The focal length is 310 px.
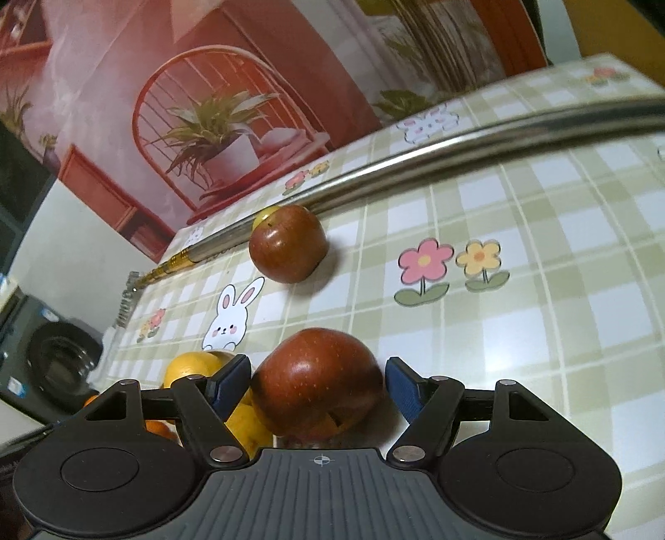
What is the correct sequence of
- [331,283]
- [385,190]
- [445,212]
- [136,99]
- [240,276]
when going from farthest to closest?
[136,99] > [240,276] > [385,190] > [331,283] > [445,212]

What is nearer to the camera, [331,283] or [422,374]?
[422,374]

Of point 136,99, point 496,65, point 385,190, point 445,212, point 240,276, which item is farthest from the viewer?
point 136,99

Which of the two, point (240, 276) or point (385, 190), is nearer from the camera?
point (385, 190)

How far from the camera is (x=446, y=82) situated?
456 millimetres

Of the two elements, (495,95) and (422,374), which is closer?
(422,374)

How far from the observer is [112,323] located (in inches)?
52.78

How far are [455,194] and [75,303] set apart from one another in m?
1.689

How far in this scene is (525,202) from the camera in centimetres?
17.8

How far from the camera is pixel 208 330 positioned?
332 mm

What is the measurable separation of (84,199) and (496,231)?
3.485 feet

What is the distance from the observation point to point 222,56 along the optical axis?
45.7 cm

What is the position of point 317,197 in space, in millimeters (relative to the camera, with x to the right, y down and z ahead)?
(-2, -94, 305)

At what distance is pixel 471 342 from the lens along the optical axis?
15.5 centimetres

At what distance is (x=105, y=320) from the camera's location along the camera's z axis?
1.329 m

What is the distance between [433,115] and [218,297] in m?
0.348

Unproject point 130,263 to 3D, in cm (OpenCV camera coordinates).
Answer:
(-87.1, -12.3, 124.1)

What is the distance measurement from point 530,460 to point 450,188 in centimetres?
23.0

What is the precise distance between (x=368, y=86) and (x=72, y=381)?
1.674m

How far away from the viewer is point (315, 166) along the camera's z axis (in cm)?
42.3

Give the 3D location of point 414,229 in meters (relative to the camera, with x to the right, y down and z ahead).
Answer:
(0.074, -0.047, 0.231)

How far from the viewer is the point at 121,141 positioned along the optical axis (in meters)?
0.602

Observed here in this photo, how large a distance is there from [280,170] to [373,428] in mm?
640
